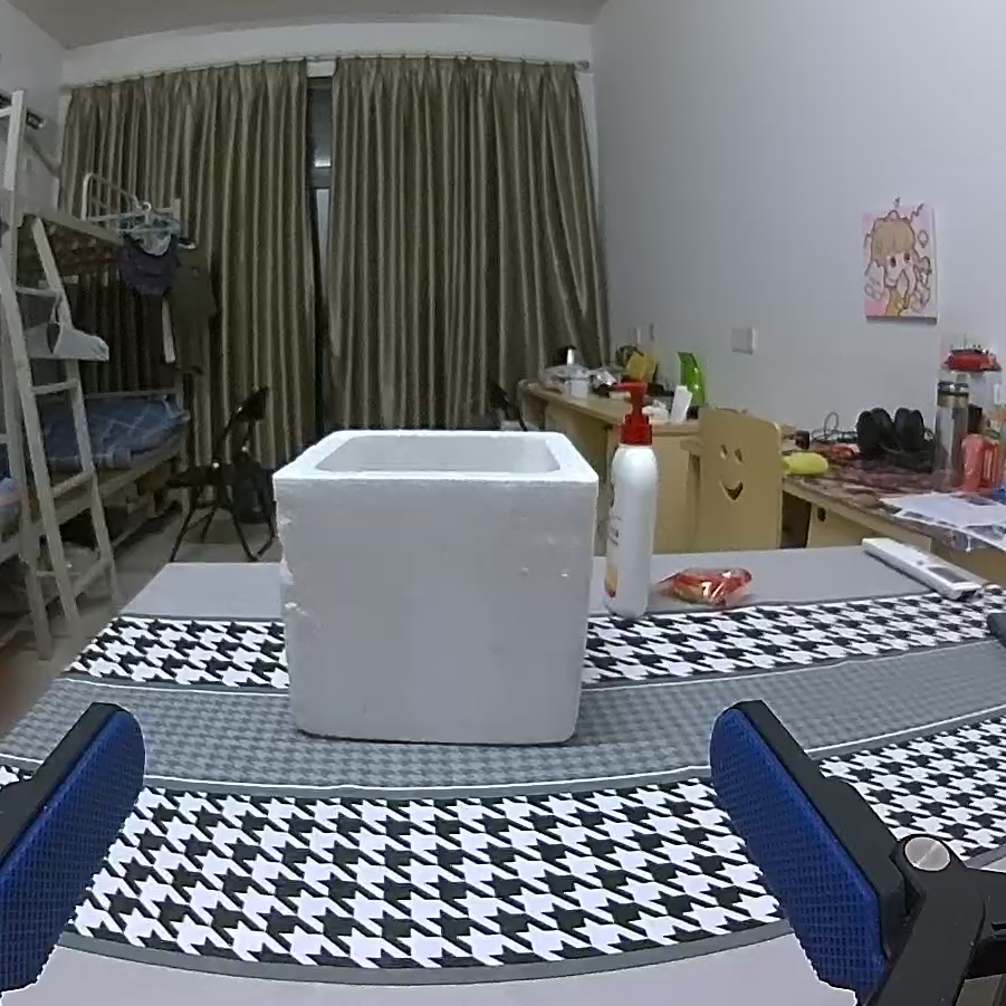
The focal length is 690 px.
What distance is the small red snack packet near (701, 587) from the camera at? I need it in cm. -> Roughly 59.6 cm from the viewpoint.
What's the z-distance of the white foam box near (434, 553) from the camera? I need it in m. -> Estimated at 0.364 m.
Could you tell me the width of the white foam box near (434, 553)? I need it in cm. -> I'd estimate 16.8 cm.
